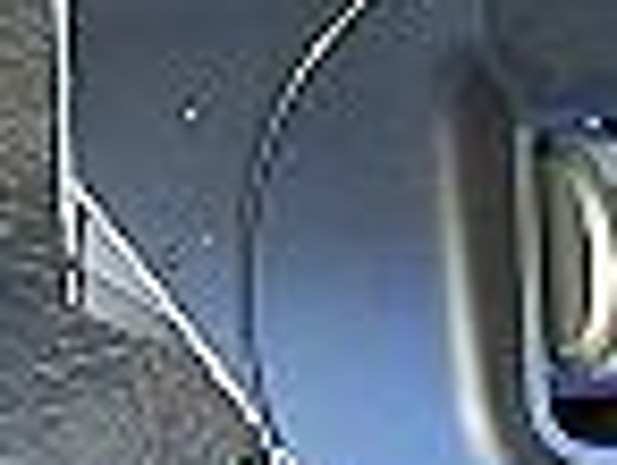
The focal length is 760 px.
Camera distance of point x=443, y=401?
0.393 m

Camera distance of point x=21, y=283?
0.662 m

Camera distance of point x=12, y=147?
0.660 m

